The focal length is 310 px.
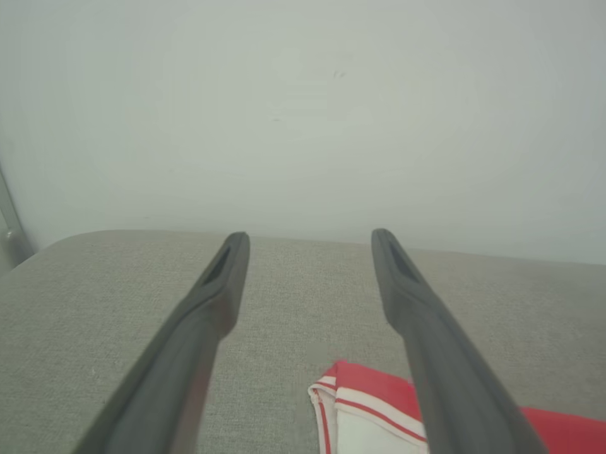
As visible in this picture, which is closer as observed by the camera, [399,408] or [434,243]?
[399,408]

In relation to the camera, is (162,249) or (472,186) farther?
(472,186)

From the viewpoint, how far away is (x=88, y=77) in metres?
0.563

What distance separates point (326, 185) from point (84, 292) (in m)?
0.433

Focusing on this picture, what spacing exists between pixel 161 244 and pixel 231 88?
300 millimetres

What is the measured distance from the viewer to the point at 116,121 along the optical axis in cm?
59.8

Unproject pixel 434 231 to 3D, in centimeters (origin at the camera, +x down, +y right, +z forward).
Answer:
(0.9, 29.7, 68.4)

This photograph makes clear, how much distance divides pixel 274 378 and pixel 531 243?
2.329 feet

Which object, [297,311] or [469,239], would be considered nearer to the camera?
[297,311]

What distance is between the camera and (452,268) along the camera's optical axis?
17.93 inches

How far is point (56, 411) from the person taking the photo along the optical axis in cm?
24.5

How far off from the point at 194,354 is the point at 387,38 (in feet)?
1.941

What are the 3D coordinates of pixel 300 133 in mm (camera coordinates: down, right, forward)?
(-179, -5, 593)

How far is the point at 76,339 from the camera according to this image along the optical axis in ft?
1.005

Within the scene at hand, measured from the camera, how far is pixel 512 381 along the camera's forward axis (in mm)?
279

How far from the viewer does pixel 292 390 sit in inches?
10.50

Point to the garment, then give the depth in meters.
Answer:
(358,384), 0.267 meters

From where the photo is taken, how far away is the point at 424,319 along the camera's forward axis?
0.070m
